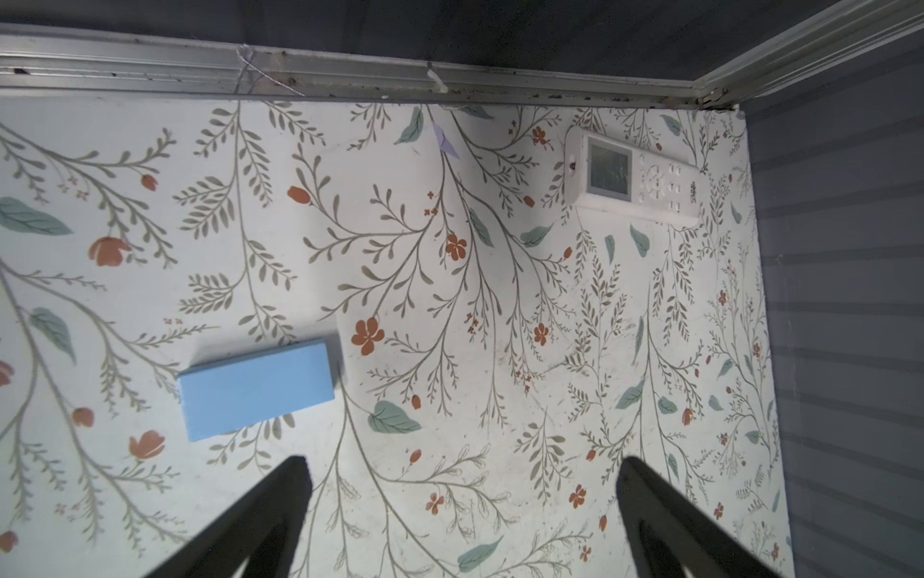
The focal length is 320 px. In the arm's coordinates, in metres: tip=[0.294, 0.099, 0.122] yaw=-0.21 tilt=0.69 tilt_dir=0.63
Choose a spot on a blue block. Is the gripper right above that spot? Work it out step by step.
Blue block: at (238, 392)
Spot straight below the gripper: (374, 386)
Offset right in the image ≈ -0.064 m
Offset up in the image ≈ 0.008 m
Image right, in the arm's axes = (cos(yaw), sin(yaw)) = (cos(-0.21), sin(-0.21)) = (0.978, -0.208)
Image up, in the arm's axes = (-sin(yaw), cos(yaw)) = (0.208, 0.978)
Move = offset right × image right + offset up × image up = -0.064 × (0.978, -0.208) + 0.008 × (0.208, 0.978) = (-0.061, 0.021) m
Goal = tip + move = (0.294, 0.099) + (-0.061, 0.021) = (0.233, 0.120) m
Length of the move = √((-0.061)² + 0.021²) = 0.065 m
Lined up (within 0.02 m)? 0.065 ≥ 0.02, so no
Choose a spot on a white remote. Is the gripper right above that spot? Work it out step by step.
White remote: at (623, 179)
Spot straight below the gripper: (374, 386)
Offset right in the image ≈ 0.191 m
Offset up in the image ≈ 0.135 m
Image right, in the arm's axes = (cos(yaw), sin(yaw)) = (cos(-0.21), sin(-0.21)) = (0.978, -0.208)
Image up, in the arm's axes = (-sin(yaw), cos(yaw)) = (0.208, 0.978)
Move = offset right × image right + offset up × image up = 0.191 × (0.978, -0.208) + 0.135 × (0.208, 0.978) = (0.215, 0.092) m
Goal = tip + move = (0.294, 0.099) + (0.215, 0.092) = (0.509, 0.191) m
Length of the move = √(0.215² + 0.092²) = 0.234 m
Lined up (within 0.02 m)? 0.234 ≥ 0.02, so no
